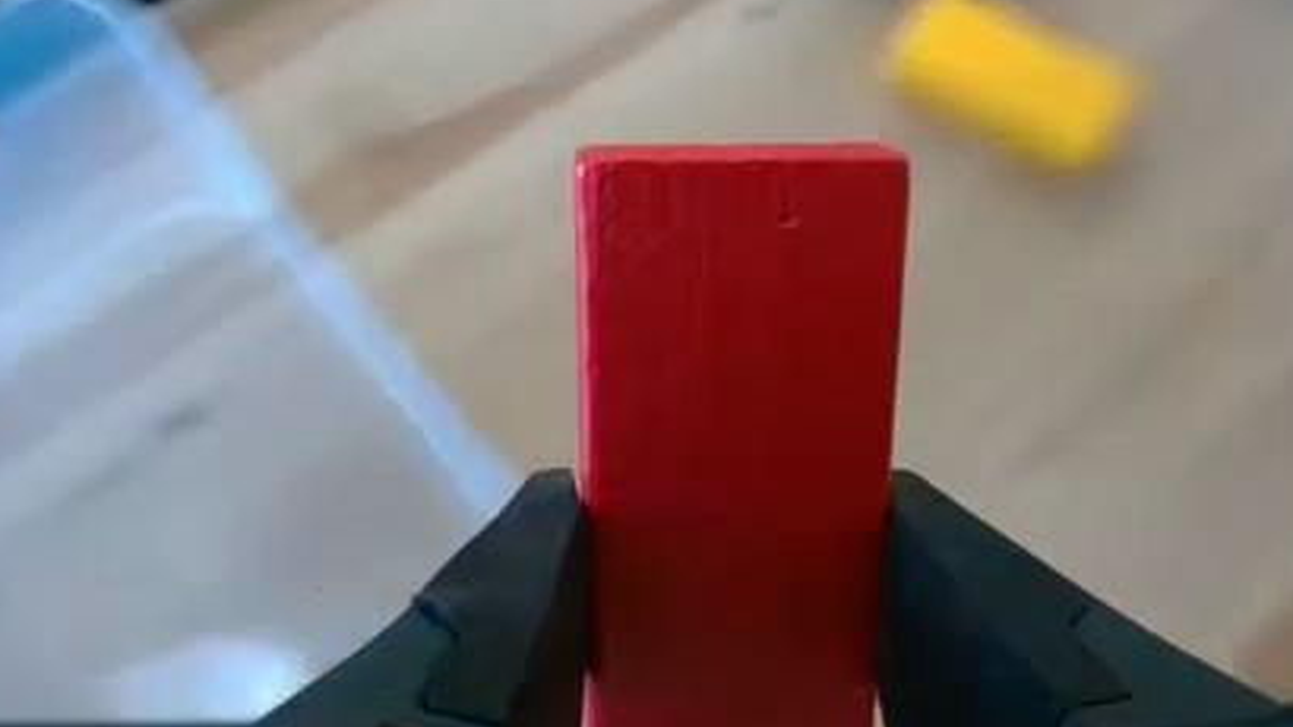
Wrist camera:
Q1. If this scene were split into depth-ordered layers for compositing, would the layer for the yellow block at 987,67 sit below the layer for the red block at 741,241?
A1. Yes.

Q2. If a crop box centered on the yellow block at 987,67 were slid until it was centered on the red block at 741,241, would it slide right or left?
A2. Left.

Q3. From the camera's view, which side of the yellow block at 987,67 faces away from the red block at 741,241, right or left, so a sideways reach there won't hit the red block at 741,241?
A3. Right.

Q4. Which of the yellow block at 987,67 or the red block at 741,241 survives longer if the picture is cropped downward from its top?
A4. The red block.

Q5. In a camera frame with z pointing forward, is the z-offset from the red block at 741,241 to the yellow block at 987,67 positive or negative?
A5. Positive.

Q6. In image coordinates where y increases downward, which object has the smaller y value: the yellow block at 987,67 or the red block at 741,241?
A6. The yellow block.

